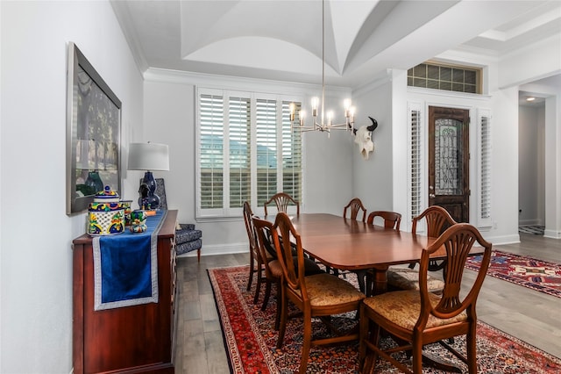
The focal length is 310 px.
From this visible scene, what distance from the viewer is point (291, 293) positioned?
214 cm

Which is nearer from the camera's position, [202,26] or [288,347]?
[288,347]

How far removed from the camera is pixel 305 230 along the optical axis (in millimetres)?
2879

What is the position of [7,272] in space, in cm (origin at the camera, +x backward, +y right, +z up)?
(-121, -105, -33)

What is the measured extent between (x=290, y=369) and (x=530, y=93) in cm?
736

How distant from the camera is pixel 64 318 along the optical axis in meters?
1.74

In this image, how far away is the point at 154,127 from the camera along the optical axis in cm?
481

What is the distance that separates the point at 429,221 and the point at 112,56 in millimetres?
3197

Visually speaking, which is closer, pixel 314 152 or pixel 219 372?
pixel 219 372

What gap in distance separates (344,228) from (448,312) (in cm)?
136

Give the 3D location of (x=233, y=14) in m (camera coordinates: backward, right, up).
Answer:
(-4.00, -0.60, 2.20)

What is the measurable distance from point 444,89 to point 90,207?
18.9 ft

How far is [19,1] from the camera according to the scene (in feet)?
4.24

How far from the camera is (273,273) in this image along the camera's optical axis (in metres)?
2.57

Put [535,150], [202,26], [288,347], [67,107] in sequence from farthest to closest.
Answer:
[535,150] → [202,26] → [288,347] → [67,107]

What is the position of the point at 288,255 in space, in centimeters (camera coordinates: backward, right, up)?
(-198, 5, -43)

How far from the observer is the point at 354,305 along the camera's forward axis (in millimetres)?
1976

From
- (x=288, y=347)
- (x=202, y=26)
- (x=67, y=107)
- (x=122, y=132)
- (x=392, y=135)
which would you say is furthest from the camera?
(x=392, y=135)

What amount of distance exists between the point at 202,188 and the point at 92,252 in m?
3.20

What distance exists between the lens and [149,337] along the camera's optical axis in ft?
6.27

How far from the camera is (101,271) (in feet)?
5.99

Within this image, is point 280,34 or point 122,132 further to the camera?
point 280,34

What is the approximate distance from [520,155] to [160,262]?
9.07m
